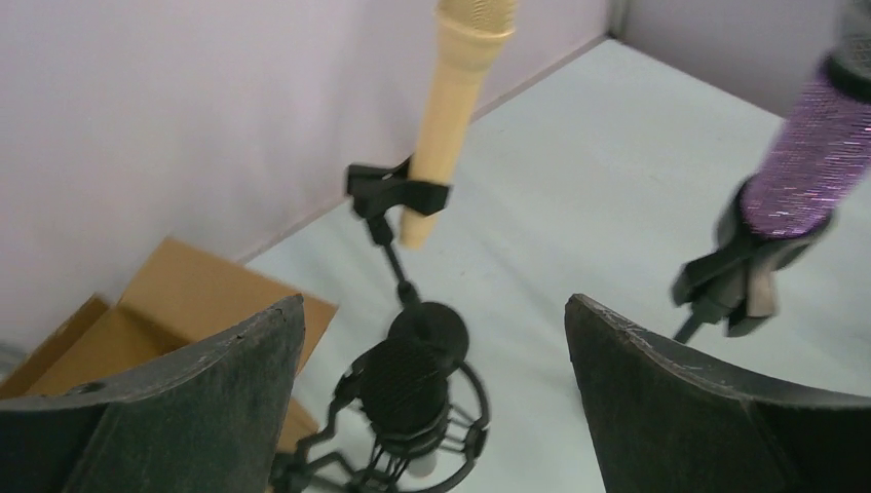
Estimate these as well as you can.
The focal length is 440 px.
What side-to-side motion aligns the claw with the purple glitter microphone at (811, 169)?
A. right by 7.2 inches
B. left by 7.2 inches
A. right by 7.2 inches
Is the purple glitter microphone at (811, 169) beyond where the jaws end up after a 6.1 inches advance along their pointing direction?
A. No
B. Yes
A. No
